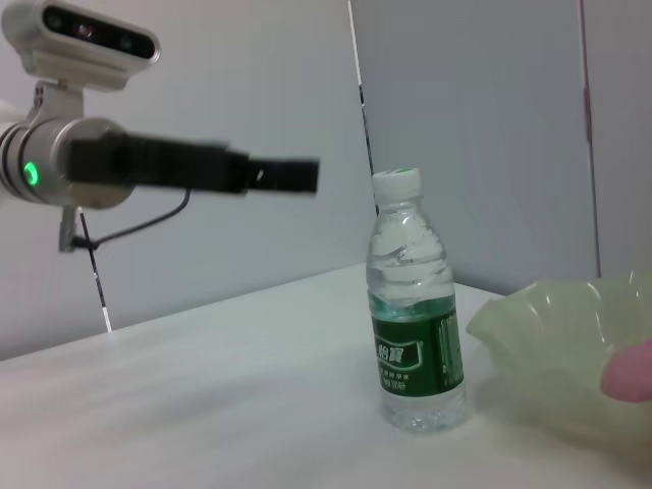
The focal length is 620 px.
Q: Camera-to-bottle range, in inches?
A: 15.9 inches.
Q: What's the end-to-end length of the bottle, in inches?
A: 7.0 inches.
Q: For my lab report, what is the width of the bottle, in inches?
A: 2.3 inches.
